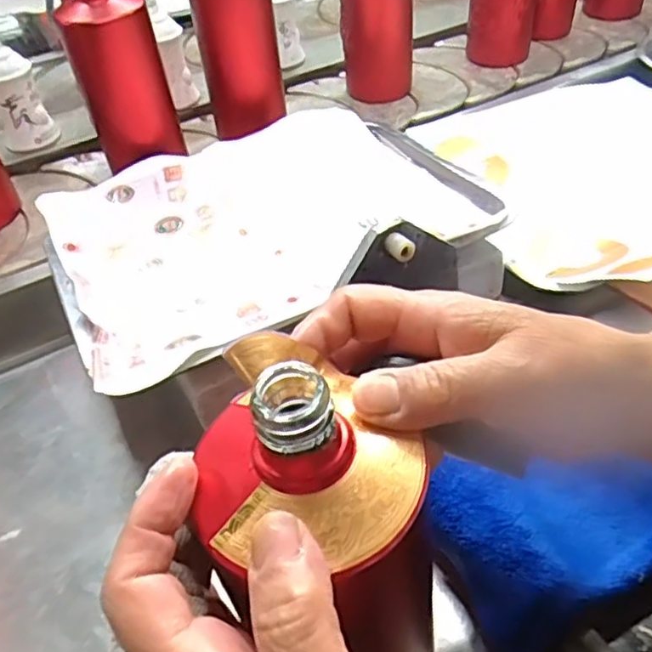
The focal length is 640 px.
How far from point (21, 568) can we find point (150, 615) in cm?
26.7

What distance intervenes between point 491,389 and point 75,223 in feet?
1.509

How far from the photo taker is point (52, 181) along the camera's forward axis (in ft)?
2.291

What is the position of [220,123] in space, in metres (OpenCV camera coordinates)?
(-0.122, -0.235, 0.730)

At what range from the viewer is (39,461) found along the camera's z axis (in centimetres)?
47.0

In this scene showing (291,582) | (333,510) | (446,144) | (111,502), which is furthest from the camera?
(446,144)

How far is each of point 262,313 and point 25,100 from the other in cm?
45.2

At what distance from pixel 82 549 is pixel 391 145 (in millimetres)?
441

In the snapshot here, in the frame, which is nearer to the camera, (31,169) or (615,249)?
(615,249)

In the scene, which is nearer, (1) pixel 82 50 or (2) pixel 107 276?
(2) pixel 107 276

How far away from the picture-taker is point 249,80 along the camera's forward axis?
684mm

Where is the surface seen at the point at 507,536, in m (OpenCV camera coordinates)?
(0.090, 0.104, 0.320)

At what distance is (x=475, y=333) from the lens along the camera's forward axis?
0.234 metres

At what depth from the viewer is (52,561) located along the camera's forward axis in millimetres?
408

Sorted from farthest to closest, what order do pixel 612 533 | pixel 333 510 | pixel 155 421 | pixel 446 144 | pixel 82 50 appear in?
pixel 446 144 > pixel 82 50 > pixel 155 421 > pixel 612 533 > pixel 333 510

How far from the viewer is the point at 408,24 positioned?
2.297 feet

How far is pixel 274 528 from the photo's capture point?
0.192 metres

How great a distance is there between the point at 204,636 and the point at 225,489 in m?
0.044

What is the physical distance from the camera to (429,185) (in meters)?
0.577

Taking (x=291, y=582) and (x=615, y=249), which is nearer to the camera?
(x=291, y=582)

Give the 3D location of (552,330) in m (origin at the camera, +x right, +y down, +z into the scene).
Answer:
(0.082, 0.001, 0.229)

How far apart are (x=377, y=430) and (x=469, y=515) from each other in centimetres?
14.0

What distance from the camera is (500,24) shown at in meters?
0.786
